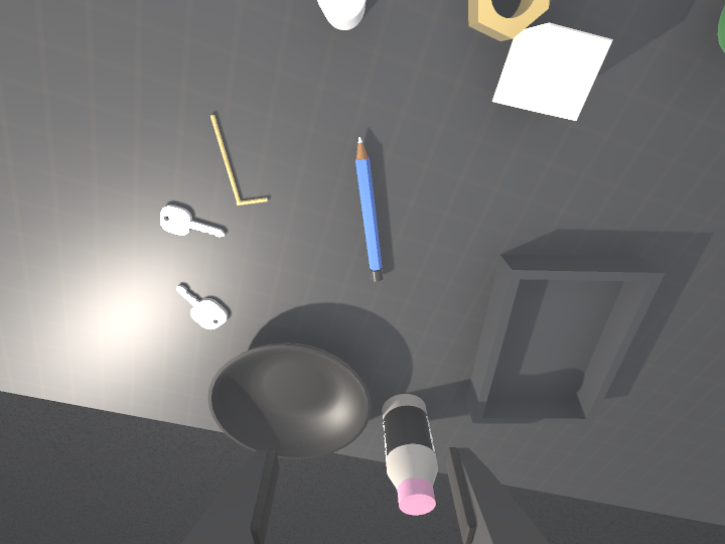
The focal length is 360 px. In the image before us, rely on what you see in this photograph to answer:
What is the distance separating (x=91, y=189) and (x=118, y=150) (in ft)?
0.13

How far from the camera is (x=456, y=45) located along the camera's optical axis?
225mm

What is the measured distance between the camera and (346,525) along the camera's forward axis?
216.5 centimetres

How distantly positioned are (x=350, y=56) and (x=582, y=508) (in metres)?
2.73

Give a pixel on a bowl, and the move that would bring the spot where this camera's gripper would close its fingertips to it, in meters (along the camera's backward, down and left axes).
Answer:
[289, 401], offset (-0.260, 0.076, 0.074)

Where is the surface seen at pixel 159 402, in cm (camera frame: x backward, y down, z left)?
(-37.0, 13.3, 20.6)

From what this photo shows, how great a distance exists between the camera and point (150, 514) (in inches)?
81.98

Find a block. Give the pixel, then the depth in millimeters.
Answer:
(551,70), 192 millimeters

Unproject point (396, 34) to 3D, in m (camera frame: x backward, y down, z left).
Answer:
(-0.222, -0.145, -0.021)

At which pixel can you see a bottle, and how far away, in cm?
(410, 452), 31.2 cm

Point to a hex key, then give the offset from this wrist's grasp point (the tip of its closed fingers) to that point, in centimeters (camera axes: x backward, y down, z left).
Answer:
(229, 168), offset (-15.0, -12.7, 9.4)

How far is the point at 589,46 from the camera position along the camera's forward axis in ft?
0.61

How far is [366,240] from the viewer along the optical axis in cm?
28.7

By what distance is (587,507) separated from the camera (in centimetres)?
210.6

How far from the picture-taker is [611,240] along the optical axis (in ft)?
0.95

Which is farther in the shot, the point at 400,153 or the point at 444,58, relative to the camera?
the point at 400,153

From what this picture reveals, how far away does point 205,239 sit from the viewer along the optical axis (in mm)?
285

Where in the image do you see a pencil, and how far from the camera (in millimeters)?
(369, 212), 266 millimeters

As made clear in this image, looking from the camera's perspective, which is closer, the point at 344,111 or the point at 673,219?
the point at 344,111

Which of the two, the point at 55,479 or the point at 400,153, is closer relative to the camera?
the point at 400,153
